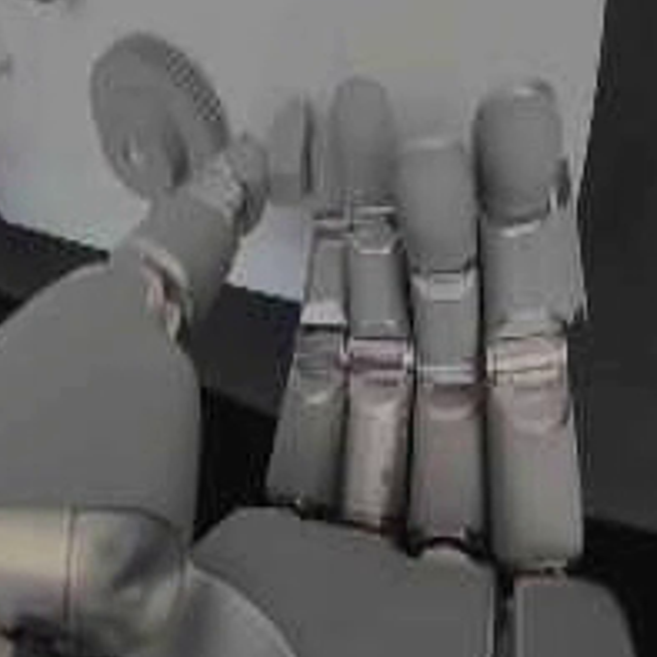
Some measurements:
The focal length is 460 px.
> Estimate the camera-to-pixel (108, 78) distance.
about 13.4 cm
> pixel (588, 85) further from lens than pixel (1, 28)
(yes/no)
no
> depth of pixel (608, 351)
about 15.9 cm
